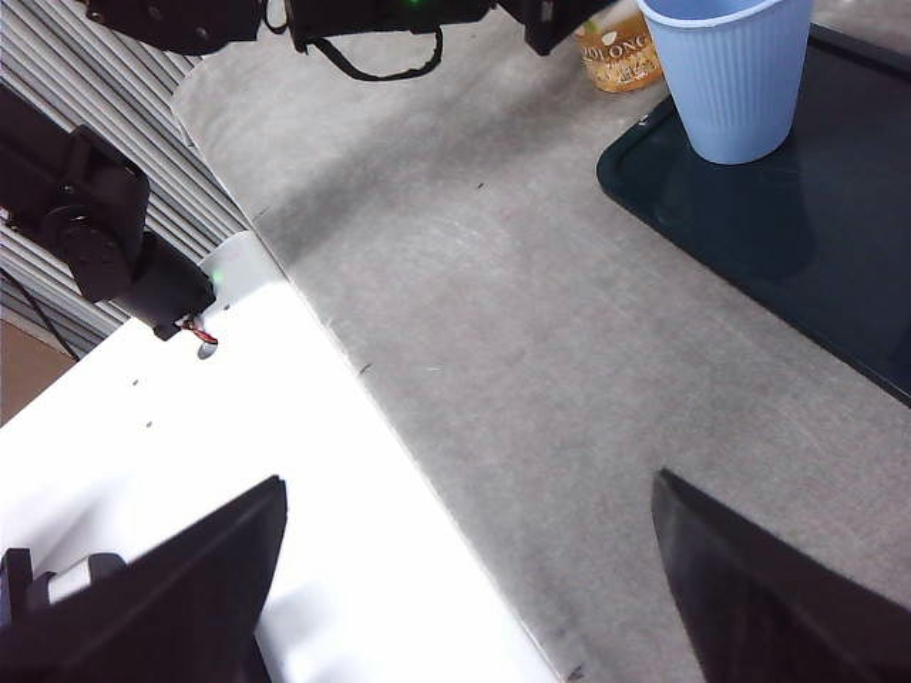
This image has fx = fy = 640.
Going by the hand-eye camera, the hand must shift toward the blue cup up.
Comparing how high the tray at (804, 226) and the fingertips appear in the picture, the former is higher.
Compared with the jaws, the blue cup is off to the right.
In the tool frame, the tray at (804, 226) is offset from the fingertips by 175 millimeters to the right, 6 millimeters up and 229 millimeters forward.
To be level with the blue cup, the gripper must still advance 223 millimeters.
